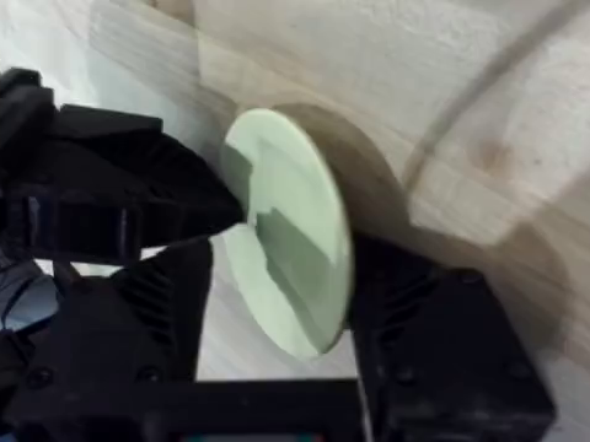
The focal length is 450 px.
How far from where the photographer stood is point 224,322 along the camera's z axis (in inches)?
11.79

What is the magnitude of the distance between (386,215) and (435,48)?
2.63 inches

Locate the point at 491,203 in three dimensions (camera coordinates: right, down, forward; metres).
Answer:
(0.068, -0.006, 0.159)

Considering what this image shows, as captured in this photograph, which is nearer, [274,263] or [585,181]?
[585,181]

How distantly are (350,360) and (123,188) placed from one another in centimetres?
14.1

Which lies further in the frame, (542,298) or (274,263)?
(274,263)

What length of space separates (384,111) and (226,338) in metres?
0.20

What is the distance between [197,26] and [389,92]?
11.6cm

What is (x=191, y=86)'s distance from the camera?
246 mm

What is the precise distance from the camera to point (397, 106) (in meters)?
0.17

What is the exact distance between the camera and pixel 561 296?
15.4 cm

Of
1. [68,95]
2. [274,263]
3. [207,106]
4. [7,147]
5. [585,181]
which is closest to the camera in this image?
[585,181]

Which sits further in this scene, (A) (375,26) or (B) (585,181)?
(A) (375,26)

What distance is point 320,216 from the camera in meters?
0.18

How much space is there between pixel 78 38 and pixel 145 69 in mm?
88

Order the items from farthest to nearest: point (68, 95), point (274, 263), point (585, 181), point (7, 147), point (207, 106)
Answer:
point (68, 95)
point (207, 106)
point (274, 263)
point (7, 147)
point (585, 181)

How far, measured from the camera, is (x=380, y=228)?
0.633 feet

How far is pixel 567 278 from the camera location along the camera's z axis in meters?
0.15

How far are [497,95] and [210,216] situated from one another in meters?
0.13

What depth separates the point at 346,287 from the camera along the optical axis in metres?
0.18

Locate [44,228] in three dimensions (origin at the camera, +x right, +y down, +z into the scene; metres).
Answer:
(-0.103, 0.003, 0.180)

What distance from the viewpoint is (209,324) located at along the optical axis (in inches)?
12.31

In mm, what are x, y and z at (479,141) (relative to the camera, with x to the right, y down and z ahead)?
(62, -27, 155)
